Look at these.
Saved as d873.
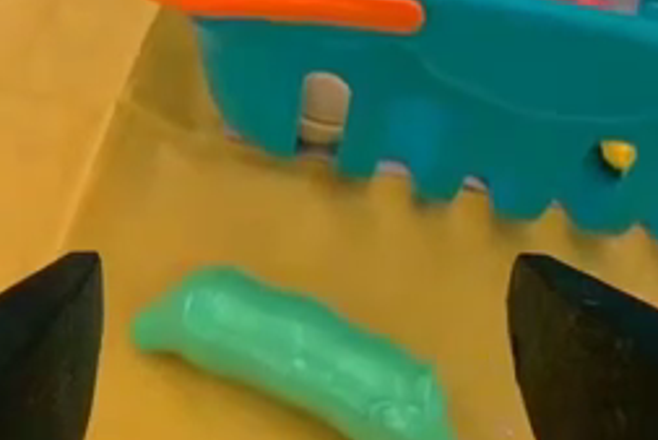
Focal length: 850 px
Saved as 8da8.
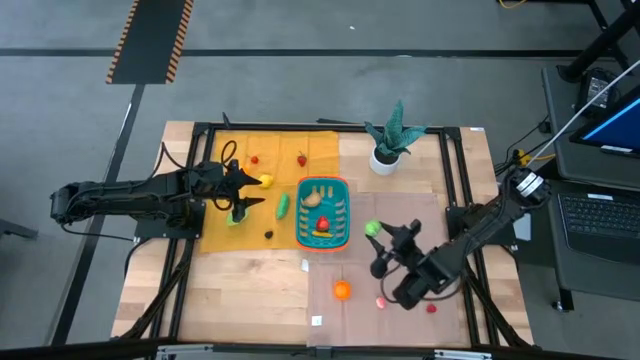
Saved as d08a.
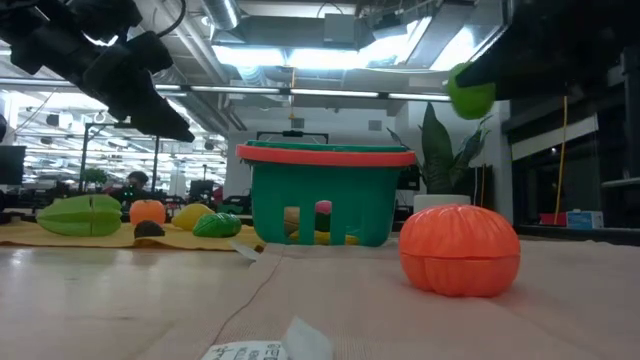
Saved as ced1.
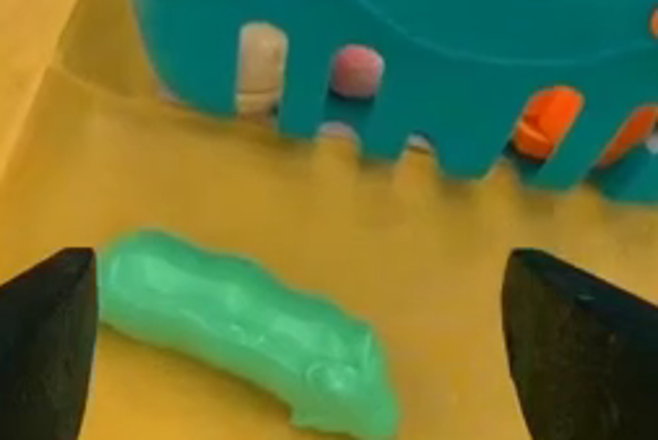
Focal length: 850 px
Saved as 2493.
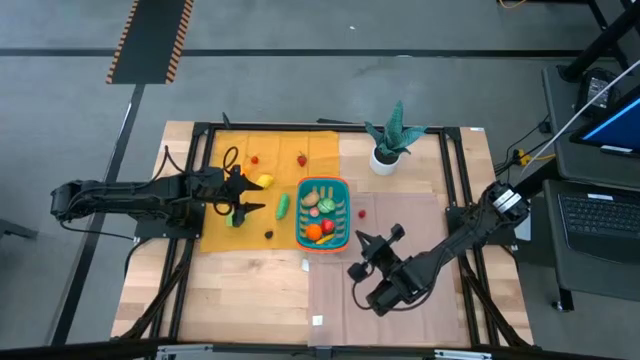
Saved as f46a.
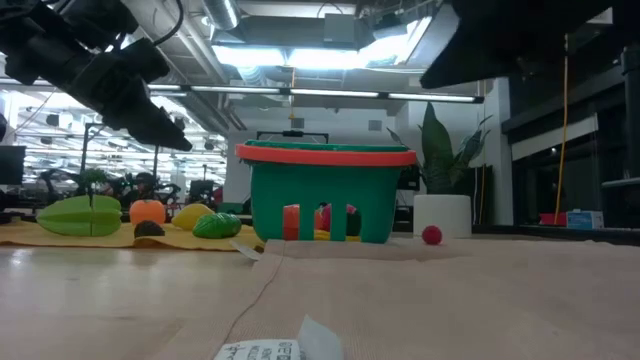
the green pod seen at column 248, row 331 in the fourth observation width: 26 mm
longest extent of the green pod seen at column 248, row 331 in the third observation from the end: 82 mm
